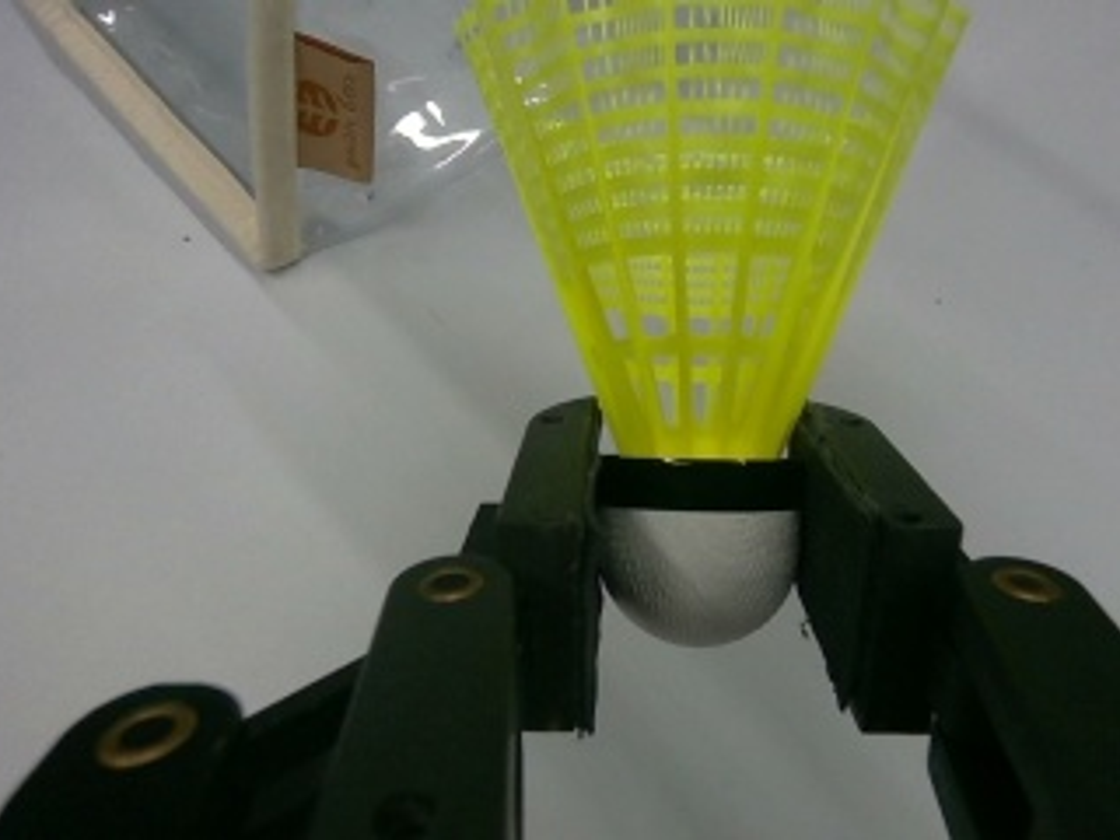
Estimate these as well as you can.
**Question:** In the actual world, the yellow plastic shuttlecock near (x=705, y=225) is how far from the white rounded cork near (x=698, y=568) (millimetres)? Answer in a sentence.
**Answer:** Measured point to point, the yellow plastic shuttlecock near (x=705, y=225) and the white rounded cork near (x=698, y=568) are 39 mm apart.

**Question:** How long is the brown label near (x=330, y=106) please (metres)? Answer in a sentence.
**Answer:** The maximum extent of the brown label near (x=330, y=106) is roughly 0.029 m.

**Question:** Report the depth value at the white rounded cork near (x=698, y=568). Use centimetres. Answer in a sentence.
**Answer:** From the lens, the white rounded cork near (x=698, y=568) is about 8.8 cm away.

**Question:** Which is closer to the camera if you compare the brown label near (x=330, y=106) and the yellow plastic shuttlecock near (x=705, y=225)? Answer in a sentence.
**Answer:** Of the brown label near (x=330, y=106) and the yellow plastic shuttlecock near (x=705, y=225), the shallower in depth is the yellow plastic shuttlecock.

